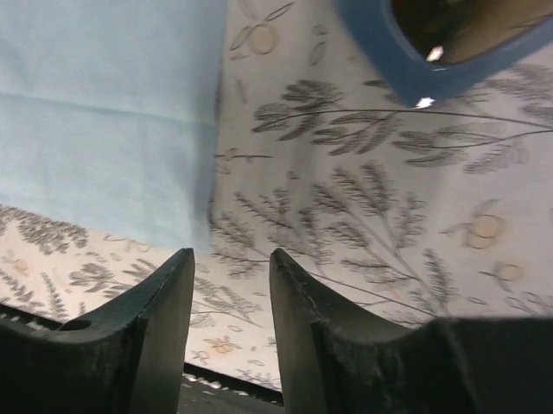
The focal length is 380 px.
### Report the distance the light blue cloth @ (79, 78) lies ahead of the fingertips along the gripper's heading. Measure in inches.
The light blue cloth @ (79, 78) is 2.3in ahead.

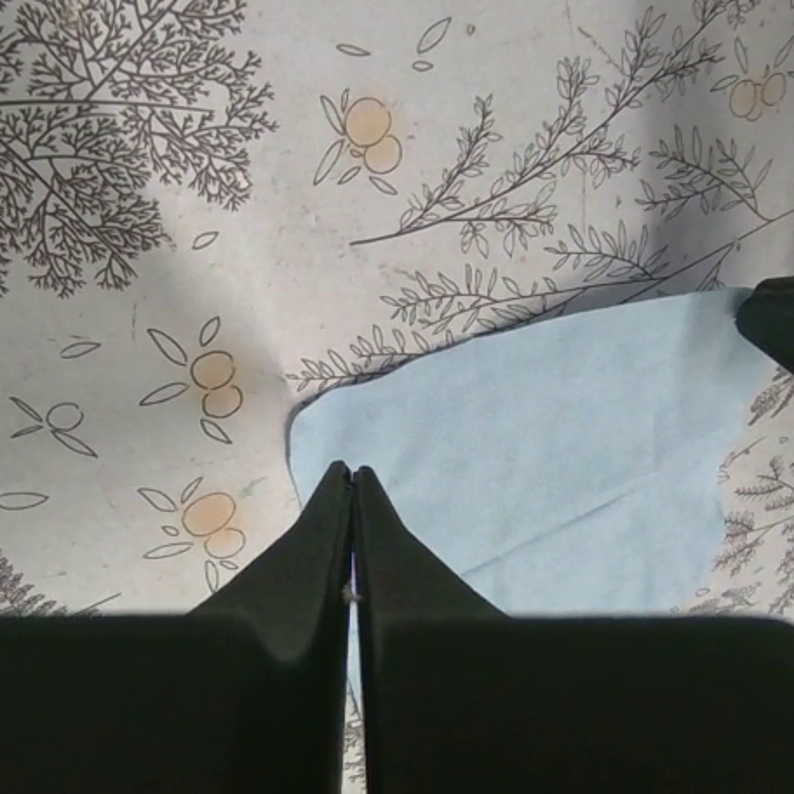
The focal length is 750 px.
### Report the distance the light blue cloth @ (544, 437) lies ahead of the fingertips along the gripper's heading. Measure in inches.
The light blue cloth @ (544, 437) is 1.7in ahead.

